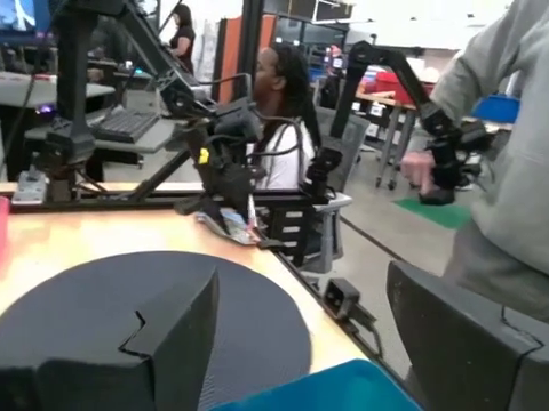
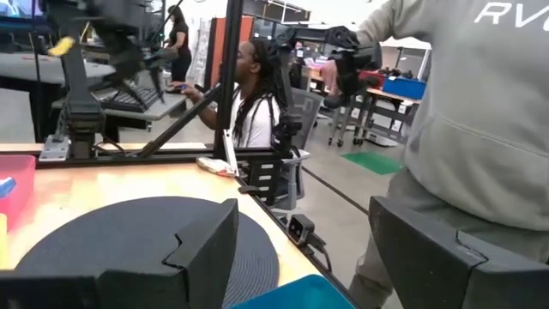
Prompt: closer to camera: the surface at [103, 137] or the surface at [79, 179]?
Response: surface at [79, 179]

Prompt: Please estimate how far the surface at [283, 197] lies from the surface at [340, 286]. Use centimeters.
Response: 117.9

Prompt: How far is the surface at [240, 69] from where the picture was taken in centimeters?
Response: 137.3

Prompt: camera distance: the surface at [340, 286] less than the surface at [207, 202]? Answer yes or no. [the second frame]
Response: yes

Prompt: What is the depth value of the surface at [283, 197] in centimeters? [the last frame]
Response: 162.0

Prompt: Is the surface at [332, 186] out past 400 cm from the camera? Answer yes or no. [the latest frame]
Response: no

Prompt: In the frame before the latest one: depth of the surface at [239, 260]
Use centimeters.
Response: 64.9

